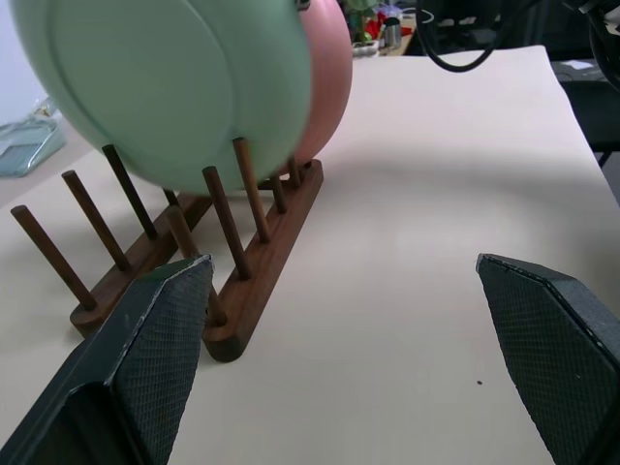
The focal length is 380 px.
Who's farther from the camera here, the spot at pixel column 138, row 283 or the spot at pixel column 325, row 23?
the spot at pixel column 325, row 23
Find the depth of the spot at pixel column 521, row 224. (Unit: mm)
276 mm
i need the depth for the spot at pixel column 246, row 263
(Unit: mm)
244 mm
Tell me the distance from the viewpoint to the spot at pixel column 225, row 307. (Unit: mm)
230 mm
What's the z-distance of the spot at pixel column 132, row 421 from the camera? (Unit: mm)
60 mm
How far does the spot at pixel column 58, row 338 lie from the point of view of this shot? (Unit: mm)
253 mm
